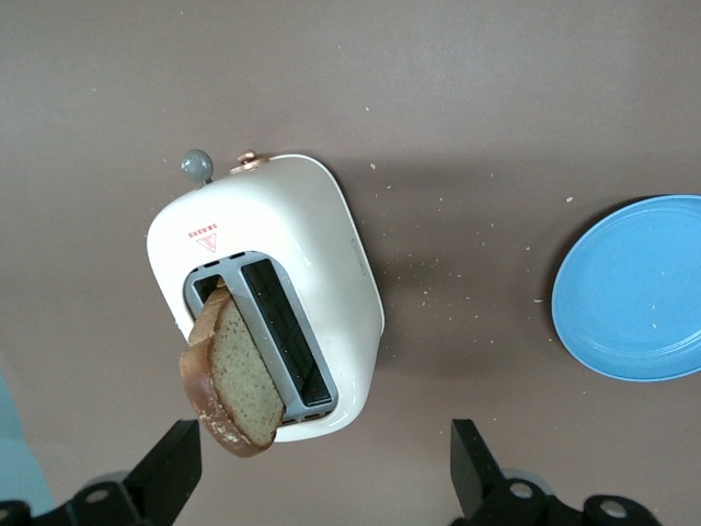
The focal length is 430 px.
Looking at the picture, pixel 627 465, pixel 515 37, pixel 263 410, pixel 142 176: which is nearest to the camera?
pixel 263 410

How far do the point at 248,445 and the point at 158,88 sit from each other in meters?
0.36

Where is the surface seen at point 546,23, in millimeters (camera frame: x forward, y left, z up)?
(368, -168, 213)

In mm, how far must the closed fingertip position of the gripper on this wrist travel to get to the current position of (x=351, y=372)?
169

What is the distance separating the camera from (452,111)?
403 millimetres

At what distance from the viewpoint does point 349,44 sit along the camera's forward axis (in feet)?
1.30

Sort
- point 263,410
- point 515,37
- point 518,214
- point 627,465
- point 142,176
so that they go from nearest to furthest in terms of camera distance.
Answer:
1. point 263,410
2. point 515,37
3. point 518,214
4. point 142,176
5. point 627,465

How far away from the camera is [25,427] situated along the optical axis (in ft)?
2.09

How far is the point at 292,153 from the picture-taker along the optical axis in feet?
1.44

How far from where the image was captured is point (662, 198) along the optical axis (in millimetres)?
379

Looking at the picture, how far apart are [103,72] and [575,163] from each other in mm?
484

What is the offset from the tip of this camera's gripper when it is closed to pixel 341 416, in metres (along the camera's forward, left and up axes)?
(0.179, 0.000, -0.059)

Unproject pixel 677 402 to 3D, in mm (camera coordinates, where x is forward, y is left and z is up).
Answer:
(475, -365, -152)

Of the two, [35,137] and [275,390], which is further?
[35,137]

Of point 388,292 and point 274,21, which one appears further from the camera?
point 388,292

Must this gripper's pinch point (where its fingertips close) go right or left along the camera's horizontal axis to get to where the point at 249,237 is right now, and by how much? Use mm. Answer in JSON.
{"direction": "left", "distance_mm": 63}

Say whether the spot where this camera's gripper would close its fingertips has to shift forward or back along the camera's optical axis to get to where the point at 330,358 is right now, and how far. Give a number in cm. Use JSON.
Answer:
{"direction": "forward", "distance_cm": 16.2}

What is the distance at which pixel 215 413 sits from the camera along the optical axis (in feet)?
0.89

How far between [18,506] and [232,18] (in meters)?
0.42

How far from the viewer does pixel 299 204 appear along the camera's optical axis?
33.7cm

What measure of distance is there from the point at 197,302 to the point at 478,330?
0.995 feet

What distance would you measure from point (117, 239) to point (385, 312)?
32.8 cm

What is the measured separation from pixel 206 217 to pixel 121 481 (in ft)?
0.69

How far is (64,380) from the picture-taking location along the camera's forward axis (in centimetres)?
59.3

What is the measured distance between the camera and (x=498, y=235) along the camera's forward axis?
1.434 feet

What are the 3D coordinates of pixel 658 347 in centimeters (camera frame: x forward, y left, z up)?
(44.8, -32.5, -8.6)

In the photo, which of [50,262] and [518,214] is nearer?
[518,214]
